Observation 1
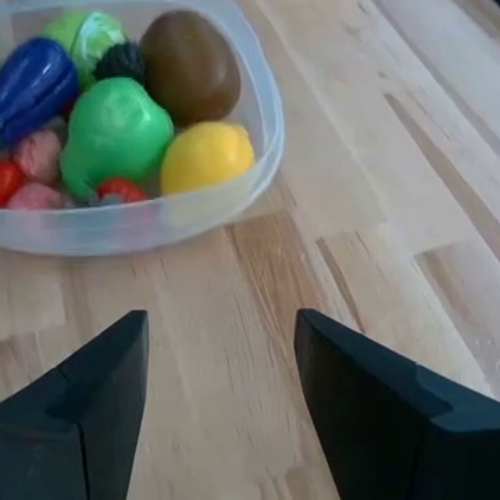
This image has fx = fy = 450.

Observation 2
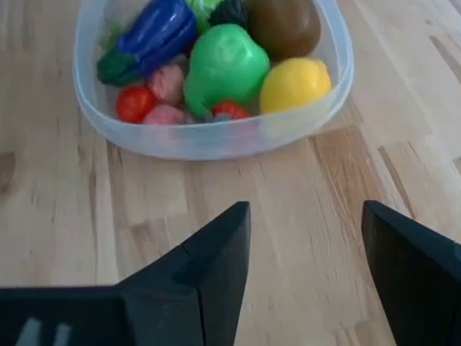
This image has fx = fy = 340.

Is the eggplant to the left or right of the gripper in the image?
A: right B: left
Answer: B
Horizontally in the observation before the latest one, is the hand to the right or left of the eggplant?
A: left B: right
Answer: B
